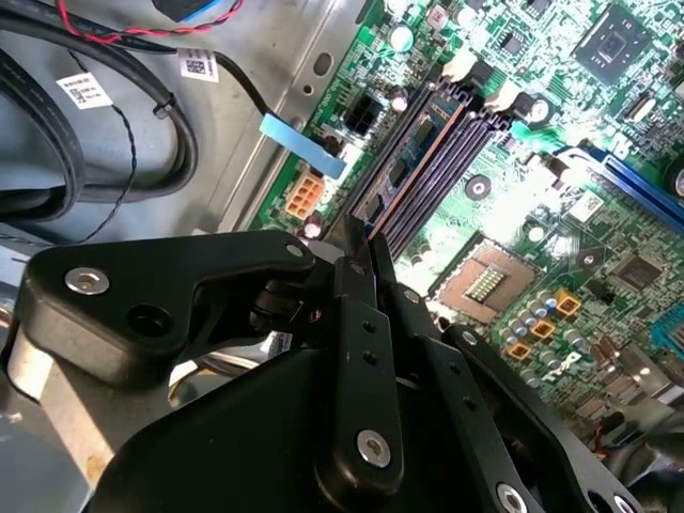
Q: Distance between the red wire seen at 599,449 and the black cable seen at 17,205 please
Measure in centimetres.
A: ~32.2 centimeters
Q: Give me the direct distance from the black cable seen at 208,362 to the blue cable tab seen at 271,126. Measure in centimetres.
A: ~14.4 centimeters
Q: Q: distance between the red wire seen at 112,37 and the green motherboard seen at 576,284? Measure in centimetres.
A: ~23.4 centimeters
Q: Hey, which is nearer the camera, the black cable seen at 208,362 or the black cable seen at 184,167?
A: The black cable seen at 184,167
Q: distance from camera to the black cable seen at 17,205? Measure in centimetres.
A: ~17.4 centimeters
